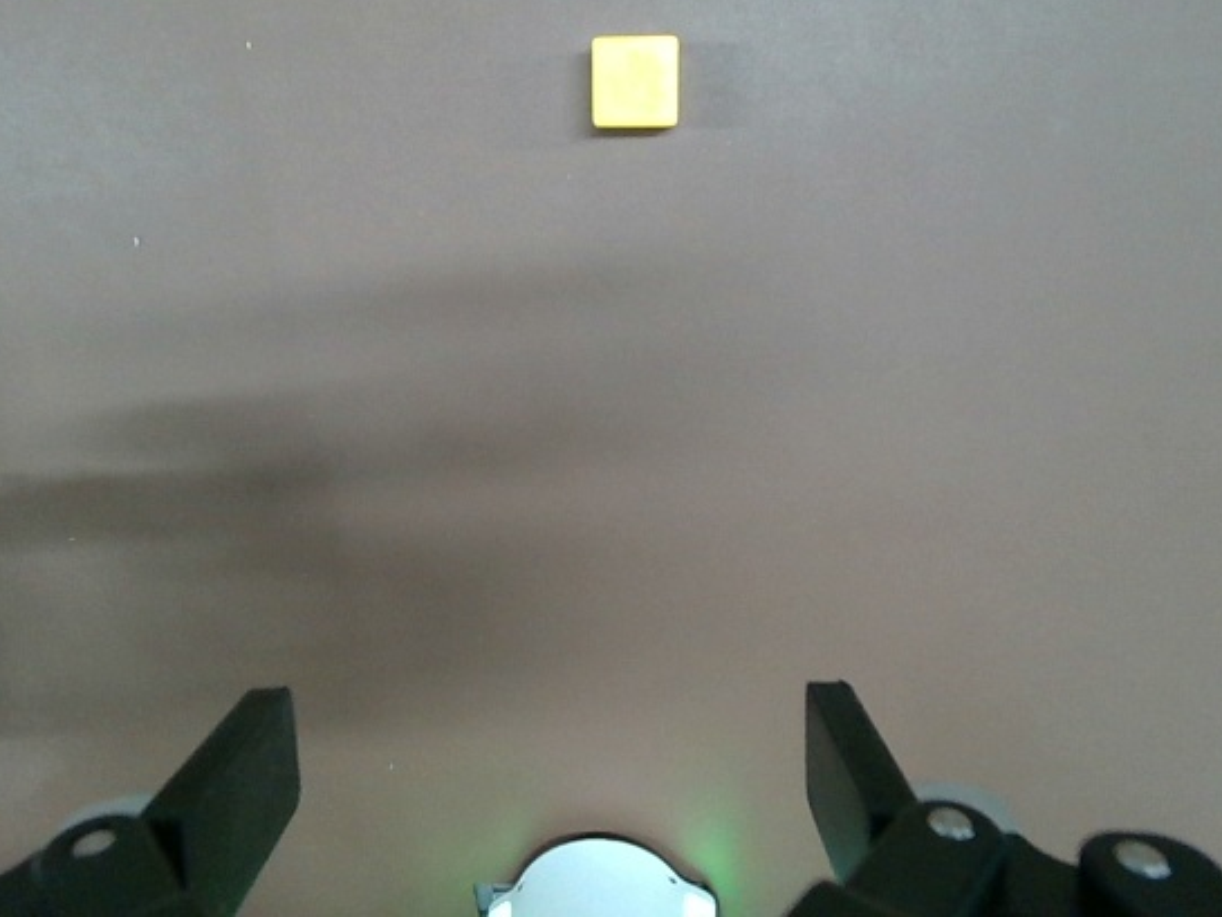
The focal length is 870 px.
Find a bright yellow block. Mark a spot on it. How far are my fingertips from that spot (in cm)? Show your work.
Where the fingertips would meet: pixel (551, 698), depth ≈ 16.4 cm
Bright yellow block: pixel (635, 66), depth ≈ 50.3 cm
Ahead = object depth - fingertip depth = 50.3 - 16.4 = 33.9 cm
Right of the fingertips ≈ 2.7 cm
Down from the fingertips ≈ -24.4 cm
Straight-line distance = √(ahead² + right² + down²) = √(33.9² + 2.7² + (-24.4)²) = 41.9 cm
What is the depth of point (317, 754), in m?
0.694
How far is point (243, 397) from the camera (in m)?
0.613
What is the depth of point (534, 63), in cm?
54.5
